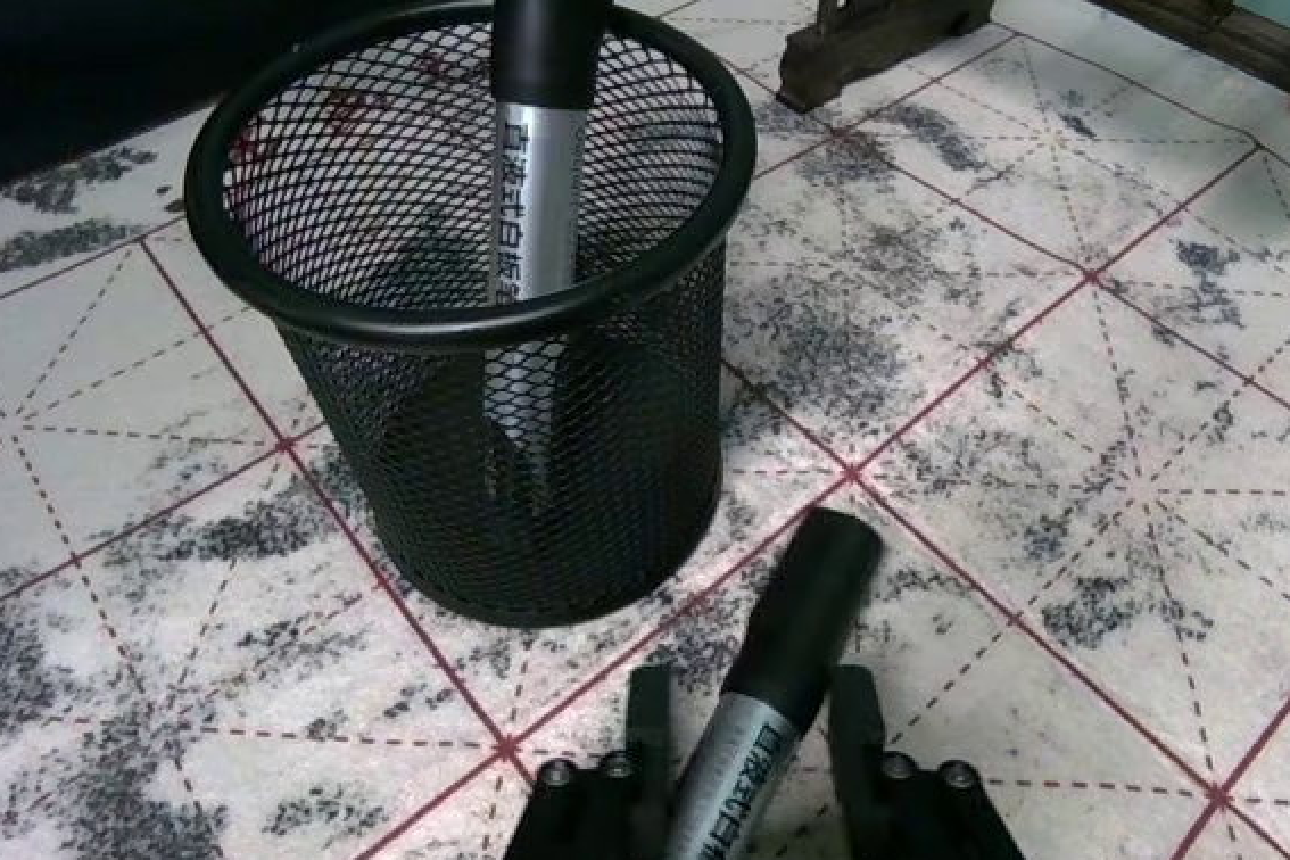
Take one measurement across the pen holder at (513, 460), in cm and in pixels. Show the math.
Physical span ≈ 12.1 cm
Opposite edges: (448, 605), (478, 3)
Span in pixels = √((478 − 448)² + (605 − 3)²) = 603 px
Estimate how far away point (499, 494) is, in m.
0.154
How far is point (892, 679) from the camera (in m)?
0.186
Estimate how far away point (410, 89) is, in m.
0.192
